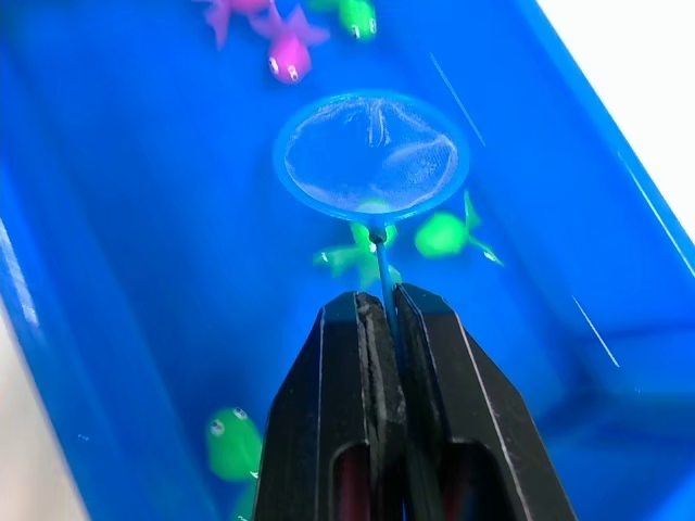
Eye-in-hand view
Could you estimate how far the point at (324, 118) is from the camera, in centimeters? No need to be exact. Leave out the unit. 17
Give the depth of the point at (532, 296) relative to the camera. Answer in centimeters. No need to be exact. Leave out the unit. 18
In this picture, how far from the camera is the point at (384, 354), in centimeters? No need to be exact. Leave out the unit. 7
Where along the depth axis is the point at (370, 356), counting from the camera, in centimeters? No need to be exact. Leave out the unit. 7
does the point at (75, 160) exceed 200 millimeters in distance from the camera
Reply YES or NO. NO
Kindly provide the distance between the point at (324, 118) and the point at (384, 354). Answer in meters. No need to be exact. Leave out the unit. 0.12
